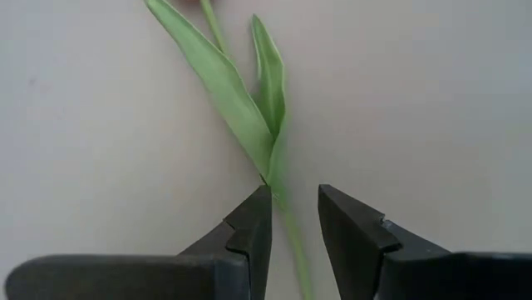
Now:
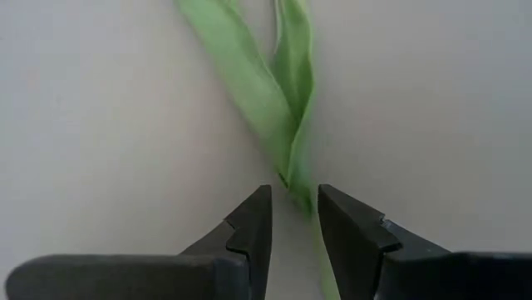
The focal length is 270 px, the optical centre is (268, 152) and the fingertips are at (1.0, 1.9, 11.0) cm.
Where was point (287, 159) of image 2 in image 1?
[267, 166]
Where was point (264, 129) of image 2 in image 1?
[248, 143]
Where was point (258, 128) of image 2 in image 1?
[243, 142]
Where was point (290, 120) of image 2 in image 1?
[269, 136]
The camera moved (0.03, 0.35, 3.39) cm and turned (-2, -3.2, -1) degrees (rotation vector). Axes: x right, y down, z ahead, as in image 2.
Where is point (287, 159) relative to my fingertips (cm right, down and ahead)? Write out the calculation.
In image 1: (267, 166)
Lens distortion: small
Without the rotation = (267, 166) rotated by (2, 3.2, 1) degrees = (282, 157)
Parallax in x = 282 − 287 = -5 px, too small to triangulate
Depth ≈ 11.3 cm
Right of the camera = (x − centre x) × depth ÷ focal length = (287 − 268) × 11.3 ÷ 270 = 0.8 cm
Down from the camera = (y − centre y) × depth ÷ focal length = (159 − 152) × 11.3 ÷ 270 = 0.3 cm
Offset = (right, down, depth) − fingertips = (0.8, 0.3, 11.3) − (1.0, 1.9, 11.0) = (-0.2, -1.6, 0.3) cm
Between the fingers? maybe
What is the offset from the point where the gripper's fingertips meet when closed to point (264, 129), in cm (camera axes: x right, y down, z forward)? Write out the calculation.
In image 1: (248, 143)
Lens distortion: small
Without the rotation = (248, 143) rotated by (2, 3.2, 1) degrees = (263, 133)
Parallax in y = 133 − 129 = 4 px, too small to triangulate
Depth ≈ 11.0 cm
Right of the camera = (x − centre x) × depth ÷ focal length = (264 − 268) × 11.0 ÷ 270 = -0.2 cm
Down from the camera = (y − centre y) × depth ÷ focal length = (129 − 152) × 11.0 ÷ 270 = -0.9 cm
Offset = (right, down, depth) − fingertips = (-0.2, -0.9, 11.0) − (1.0, 1.9, 11.0) = (-1.2, -2.8, 0.0) cm
Between the fingers? no
